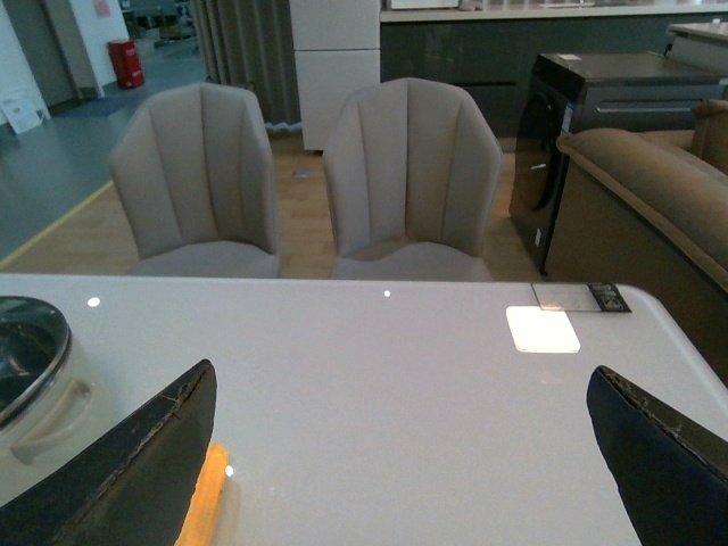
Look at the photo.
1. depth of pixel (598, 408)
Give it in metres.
0.097 m.
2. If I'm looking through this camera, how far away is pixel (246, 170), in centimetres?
120.6 cm.
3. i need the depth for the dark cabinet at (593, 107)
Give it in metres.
1.603 m.
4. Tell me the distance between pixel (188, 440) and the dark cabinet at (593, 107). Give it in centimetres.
185.3 cm.
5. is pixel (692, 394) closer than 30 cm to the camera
Nope.
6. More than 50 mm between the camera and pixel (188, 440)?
Yep.
